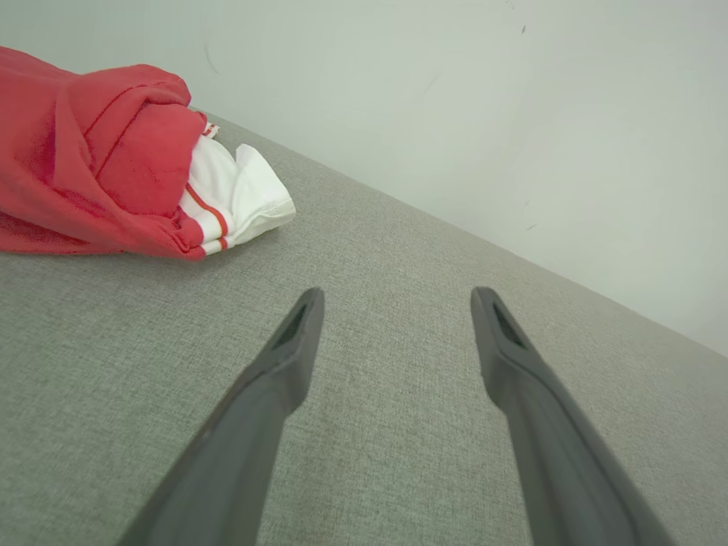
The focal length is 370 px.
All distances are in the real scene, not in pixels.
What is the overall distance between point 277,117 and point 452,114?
254 mm

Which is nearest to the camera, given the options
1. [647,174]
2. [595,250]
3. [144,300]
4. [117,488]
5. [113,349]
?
[117,488]

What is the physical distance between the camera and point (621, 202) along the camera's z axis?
56.1 centimetres

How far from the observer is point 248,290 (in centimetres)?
21.9

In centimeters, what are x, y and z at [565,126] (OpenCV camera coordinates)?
(29.2, -21.4, 51.1)

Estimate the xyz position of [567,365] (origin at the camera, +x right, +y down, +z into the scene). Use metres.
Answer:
(0.162, 0.074, 0.287)

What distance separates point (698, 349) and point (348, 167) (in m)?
0.57

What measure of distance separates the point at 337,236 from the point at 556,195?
1.426 ft

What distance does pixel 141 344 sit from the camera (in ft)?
0.58

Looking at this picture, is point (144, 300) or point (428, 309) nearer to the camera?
point (144, 300)

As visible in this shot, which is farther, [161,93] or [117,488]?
[161,93]

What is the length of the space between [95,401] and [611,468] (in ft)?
0.58

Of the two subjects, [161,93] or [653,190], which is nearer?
[161,93]

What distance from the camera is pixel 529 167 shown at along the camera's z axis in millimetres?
548

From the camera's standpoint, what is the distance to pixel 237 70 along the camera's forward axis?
0.52 meters

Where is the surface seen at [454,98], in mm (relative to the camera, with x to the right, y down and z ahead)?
(127, -246, 508)

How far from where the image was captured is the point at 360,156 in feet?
1.85

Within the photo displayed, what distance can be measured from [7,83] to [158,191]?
81 mm

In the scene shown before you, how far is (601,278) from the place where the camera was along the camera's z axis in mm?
637

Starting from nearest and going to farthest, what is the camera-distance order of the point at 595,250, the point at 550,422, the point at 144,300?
the point at 550,422
the point at 144,300
the point at 595,250

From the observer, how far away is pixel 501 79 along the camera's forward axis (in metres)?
0.49

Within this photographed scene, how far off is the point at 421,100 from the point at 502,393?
0.52 m

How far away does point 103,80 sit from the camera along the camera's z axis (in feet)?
0.67
